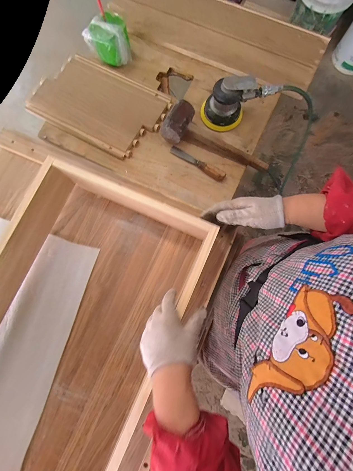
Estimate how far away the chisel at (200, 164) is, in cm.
56.3
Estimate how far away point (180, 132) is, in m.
0.515
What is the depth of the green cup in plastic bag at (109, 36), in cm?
60.0
